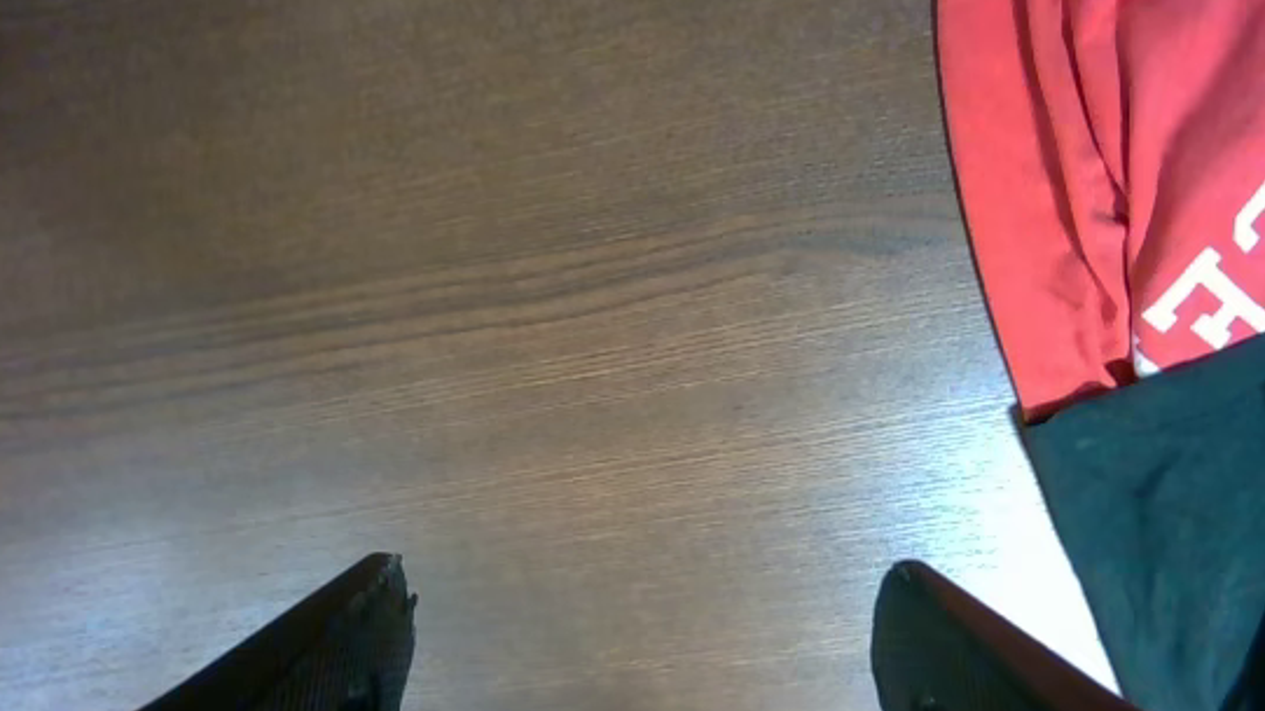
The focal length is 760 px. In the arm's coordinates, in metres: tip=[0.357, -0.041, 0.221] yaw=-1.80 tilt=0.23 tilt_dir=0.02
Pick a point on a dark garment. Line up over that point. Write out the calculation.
Dark garment: pixel (1233, 511)
Spot straight below the gripper: (676, 288)
Gap right in the picture: about 0.235 m
Gap up in the picture: about -0.090 m
Picture right, in the arm's axes = (cos(yaw), sin(yaw)) = (cos(-1.80), sin(-1.80)) = (-0.227, -0.974)
Picture up, in the arm's axes = (-sin(yaw), cos(yaw)) = (0.974, -0.227)
Move = gap right * picture right + gap up * picture up = 0.235 * (-0.227, -0.974) + (-0.090) * (0.974, -0.227) = (-0.141, -0.208) m
New position = tip + move = (0.357, -0.041) + (-0.141, -0.208) = (0.216, -0.249) m
Distance to move = sqrt((-0.141)^2 + (-0.208)^2) = 0.251 m
Already lined up (within 0.02 m)? 0.251 >= 0.02, so no
